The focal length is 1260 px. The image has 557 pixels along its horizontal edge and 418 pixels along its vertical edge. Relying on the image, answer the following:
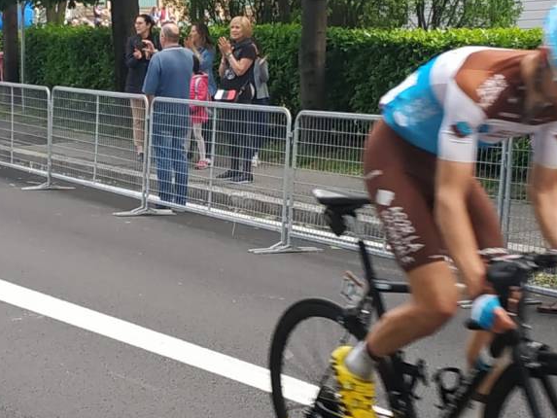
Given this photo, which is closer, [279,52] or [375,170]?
[375,170]

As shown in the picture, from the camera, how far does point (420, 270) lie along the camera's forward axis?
425cm

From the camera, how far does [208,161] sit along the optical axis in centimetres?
1205

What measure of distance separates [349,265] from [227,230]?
1.97 metres

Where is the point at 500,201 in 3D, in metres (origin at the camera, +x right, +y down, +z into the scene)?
(1.55, -0.05, 8.92)

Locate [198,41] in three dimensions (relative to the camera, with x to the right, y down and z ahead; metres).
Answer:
(-1.02, -2.14, 16.02)

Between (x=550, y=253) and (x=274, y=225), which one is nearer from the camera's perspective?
(x=550, y=253)

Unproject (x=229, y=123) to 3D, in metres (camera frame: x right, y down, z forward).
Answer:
(-0.45, -0.78, 11.55)

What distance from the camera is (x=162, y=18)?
31.5m

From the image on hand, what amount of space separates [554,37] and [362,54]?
1349 cm

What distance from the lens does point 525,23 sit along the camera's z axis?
3323cm

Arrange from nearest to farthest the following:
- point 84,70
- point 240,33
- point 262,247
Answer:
point 262,247 < point 240,33 < point 84,70

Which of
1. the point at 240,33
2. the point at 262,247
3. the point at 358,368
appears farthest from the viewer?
the point at 240,33

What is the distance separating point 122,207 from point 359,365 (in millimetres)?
8751

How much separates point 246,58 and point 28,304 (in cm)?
675

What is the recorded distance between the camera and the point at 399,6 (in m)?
22.1

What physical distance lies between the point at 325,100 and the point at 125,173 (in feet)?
15.7

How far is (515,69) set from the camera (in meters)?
4.05

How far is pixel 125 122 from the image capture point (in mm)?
13217

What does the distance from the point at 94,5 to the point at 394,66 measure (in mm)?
9327

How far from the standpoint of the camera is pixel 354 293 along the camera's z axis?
4.68 m

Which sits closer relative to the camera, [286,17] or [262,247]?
[262,247]

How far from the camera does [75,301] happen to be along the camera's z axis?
8.38m
